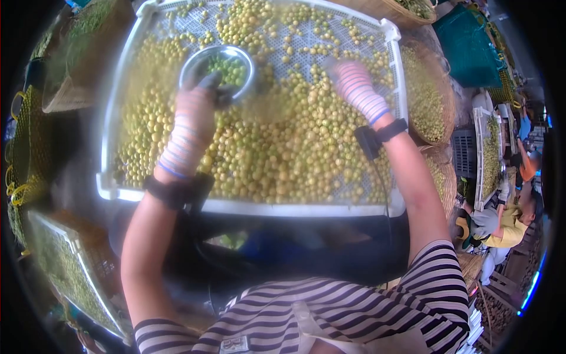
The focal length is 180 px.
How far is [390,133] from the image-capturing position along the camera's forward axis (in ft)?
0.93

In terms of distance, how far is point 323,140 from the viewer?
389mm

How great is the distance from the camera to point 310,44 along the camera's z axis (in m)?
0.37

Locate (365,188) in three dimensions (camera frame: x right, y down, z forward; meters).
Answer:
(0.216, 0.037, 0.426)

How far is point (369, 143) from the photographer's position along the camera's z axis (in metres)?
0.31

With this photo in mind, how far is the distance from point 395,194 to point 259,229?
389mm

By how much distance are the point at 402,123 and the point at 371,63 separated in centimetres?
24.1

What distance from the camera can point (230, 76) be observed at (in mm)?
320

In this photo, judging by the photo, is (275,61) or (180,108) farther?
(275,61)

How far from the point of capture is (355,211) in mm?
391

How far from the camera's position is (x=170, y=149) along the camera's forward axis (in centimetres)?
18.7

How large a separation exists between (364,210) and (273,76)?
37.3 cm

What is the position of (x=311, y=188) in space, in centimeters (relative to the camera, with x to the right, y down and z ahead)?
(7.0, 3.2, 39.4)

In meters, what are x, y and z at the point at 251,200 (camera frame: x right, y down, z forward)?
(-0.058, 0.054, 0.366)

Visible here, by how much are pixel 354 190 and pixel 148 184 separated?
0.42 metres

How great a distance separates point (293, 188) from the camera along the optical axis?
1.260 ft

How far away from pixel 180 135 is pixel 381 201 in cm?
47.0

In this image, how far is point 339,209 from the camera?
0.39 m

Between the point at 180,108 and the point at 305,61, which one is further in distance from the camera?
the point at 305,61

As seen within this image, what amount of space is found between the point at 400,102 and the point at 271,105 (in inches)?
13.79
